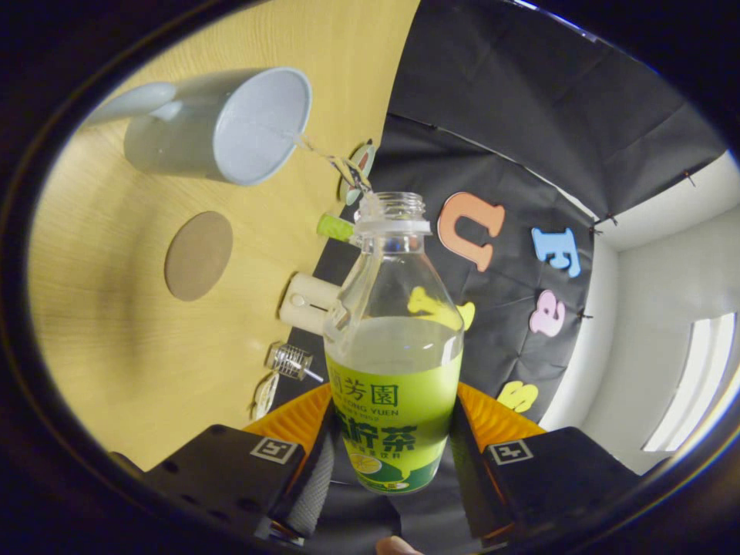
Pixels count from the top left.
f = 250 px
Prompt: Which of these is closer to the viewer: the round brown coaster seen at column 199, row 255 or the surface at column 485, row 348?
Response: round brown coaster seen at column 199, row 255

Prompt: Am I right that the surface at column 558, row 136 is closer to the camera than the surface at column 591, row 205, or not?
Response: yes

Prompt: Identify the one closer to the camera: the surface at column 213, row 337 or the surface at column 538, row 179.
Response: surface at column 213, row 337

Prompt: farther from camera: the surface at column 224, row 354 or the surface at column 365, row 287?
Response: surface at column 224, row 354

Prompt: what is distance between the round brown coaster seen at column 199, row 255 and the surface at column 485, row 348
Report lengths in metres.
Response: 0.991

Prompt: If you stretched a string from the surface at column 365, row 287 straight to the surface at column 224, row 354, how long would it be? Report lengths in metres.
Response: 0.456

Prompt: How far does the surface at column 558, row 136 sit from the surface at column 538, row 179? Report lengths in metres.
Response: 0.334

